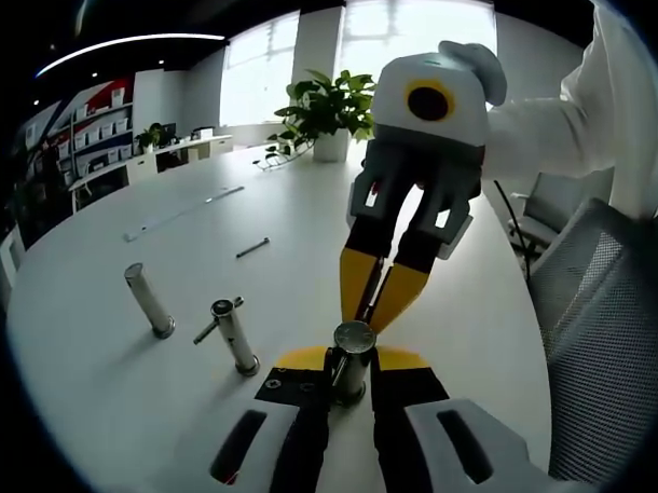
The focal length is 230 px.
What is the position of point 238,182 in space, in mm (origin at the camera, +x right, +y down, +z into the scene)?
(-233, -162, 540)

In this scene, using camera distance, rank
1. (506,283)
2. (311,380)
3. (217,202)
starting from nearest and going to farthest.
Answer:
(311,380) → (506,283) → (217,202)

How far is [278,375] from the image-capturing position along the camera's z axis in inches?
3.13

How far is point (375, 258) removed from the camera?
4.91 inches

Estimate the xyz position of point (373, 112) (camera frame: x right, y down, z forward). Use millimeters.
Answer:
(27, -85, 125)

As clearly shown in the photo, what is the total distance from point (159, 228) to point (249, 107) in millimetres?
3571

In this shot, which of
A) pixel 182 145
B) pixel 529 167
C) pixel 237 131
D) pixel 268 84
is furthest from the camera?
pixel 237 131

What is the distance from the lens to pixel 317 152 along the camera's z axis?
0.783 m

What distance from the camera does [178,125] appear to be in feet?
12.449

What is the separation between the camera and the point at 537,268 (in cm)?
21.9

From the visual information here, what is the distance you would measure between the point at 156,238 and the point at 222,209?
13.7 centimetres

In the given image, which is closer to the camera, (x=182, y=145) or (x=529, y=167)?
(x=529, y=167)

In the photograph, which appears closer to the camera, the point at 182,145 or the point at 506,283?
the point at 506,283

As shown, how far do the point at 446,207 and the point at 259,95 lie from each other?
3701mm

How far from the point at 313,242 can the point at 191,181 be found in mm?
504

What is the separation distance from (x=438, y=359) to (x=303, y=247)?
201 mm

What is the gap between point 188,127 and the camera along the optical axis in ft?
12.690

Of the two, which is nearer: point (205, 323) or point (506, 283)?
point (205, 323)

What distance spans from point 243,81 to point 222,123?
0.885 meters

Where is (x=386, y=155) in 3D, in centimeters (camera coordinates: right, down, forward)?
(3.8, -6.1, 14.2)

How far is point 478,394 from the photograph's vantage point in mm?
117

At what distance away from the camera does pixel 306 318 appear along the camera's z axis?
0.189m

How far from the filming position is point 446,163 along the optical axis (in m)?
0.130
